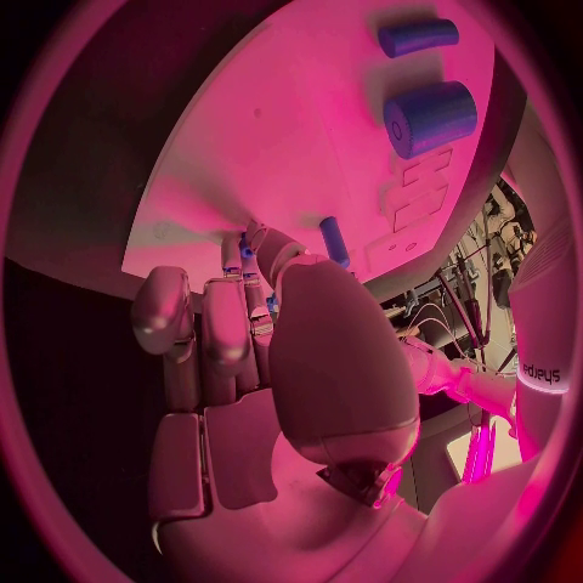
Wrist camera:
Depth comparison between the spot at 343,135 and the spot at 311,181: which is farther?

The spot at 311,181

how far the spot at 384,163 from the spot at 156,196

0.178 meters

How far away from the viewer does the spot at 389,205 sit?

0.135 meters

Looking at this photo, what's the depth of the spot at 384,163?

0.105 meters

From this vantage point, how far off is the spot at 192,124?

0.062 meters

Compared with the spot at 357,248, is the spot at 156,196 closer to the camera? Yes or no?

Yes

